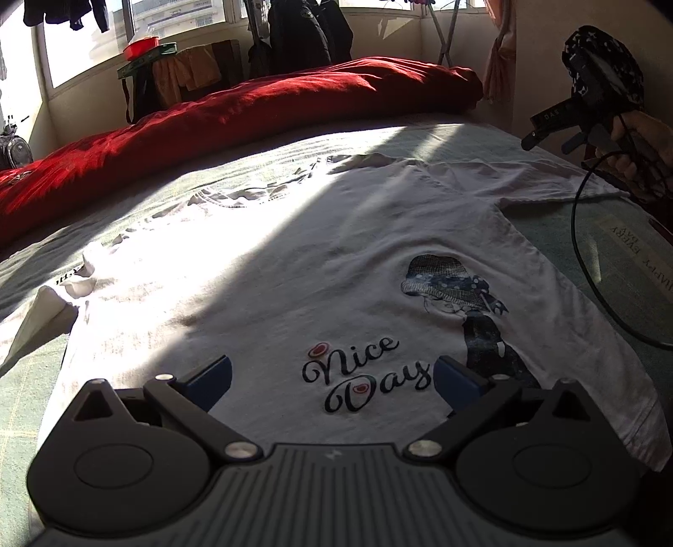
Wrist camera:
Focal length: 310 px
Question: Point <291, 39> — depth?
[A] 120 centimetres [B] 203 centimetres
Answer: [A] 120 centimetres

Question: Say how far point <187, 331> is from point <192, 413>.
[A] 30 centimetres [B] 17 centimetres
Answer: [B] 17 centimetres

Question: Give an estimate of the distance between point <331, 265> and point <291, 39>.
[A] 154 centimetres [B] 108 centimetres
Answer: [A] 154 centimetres

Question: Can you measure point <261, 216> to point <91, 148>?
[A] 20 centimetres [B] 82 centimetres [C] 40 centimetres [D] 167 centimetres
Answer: [B] 82 centimetres

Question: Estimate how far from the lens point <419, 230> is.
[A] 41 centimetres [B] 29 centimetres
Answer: [B] 29 centimetres

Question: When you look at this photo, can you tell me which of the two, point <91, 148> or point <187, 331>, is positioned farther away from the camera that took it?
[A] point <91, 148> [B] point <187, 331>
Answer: [A] point <91, 148>

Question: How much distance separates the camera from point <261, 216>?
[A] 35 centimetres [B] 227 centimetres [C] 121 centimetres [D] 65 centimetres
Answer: [A] 35 centimetres

